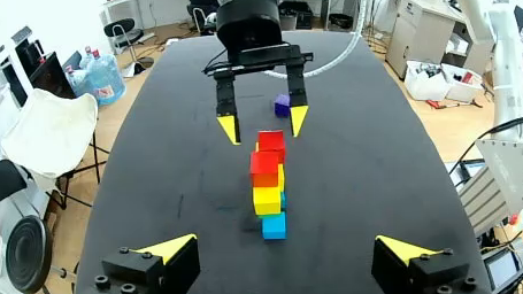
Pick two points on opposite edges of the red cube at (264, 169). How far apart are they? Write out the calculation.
Actual span ≈ 3.9 cm
Endpoints: (264, 152), (264, 186)
Span in the image = 186 − 152 = 34 px
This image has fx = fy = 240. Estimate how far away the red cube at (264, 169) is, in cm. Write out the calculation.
Distance from the camera = focal length × actual span / span in the image = 240 × 3.9 / 34 = 27.5 cm
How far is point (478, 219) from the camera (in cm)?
54.5
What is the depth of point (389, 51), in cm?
211.8
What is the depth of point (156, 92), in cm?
54.2
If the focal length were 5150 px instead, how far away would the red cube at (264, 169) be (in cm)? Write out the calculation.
Distance from the camera = focal length × actual span / span in the image = 5150 × 3.9 / 34 = 590.7 cm
